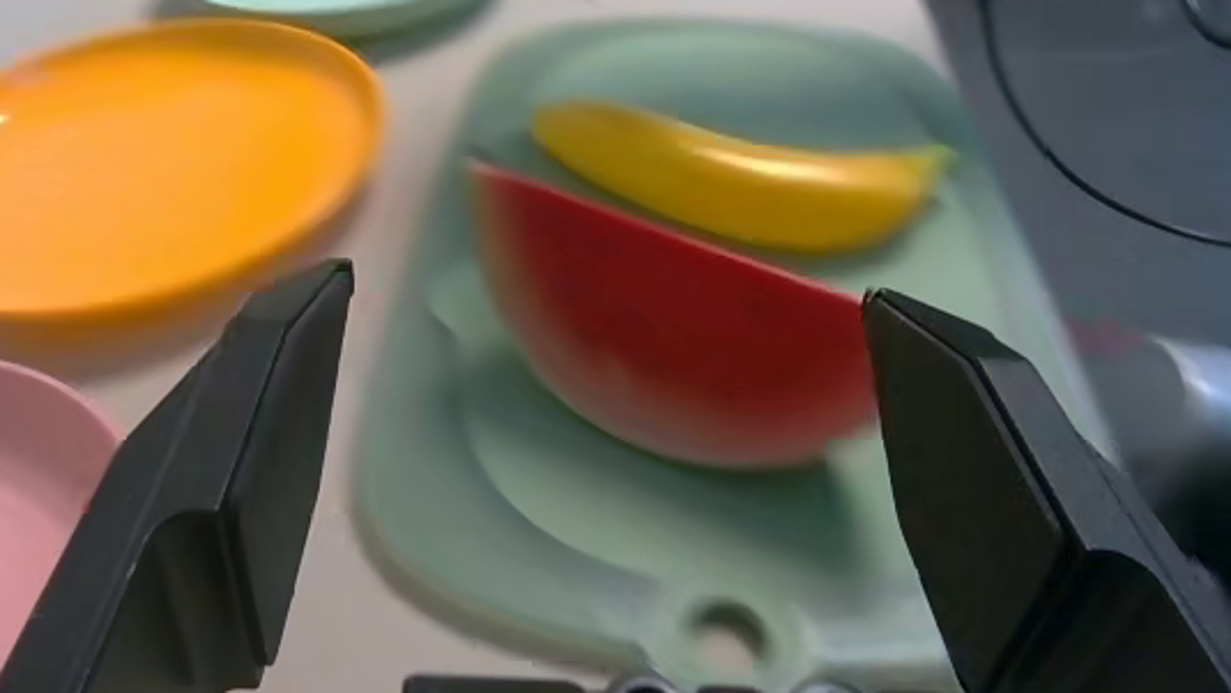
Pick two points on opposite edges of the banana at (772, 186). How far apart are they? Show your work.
Physical size ≈ 13.7 cm
Edges: (558, 159), (921, 205)
Size in pixels = √((921 − 558)² + (205 − 159)²) = 366 px
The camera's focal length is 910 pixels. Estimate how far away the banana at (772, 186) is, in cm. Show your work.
Depth = focal length × physical size ÷ size in pixels = 910 × 13.7 ÷ 366 = 34.1 cm
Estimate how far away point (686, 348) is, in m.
0.233
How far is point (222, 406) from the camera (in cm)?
9.0
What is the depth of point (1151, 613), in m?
0.074
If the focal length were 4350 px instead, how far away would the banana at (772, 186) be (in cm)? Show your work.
Depth = focal length × physical size ÷ size in pixels = 4350 × 13.7 ÷ 366 = 162.8 cm
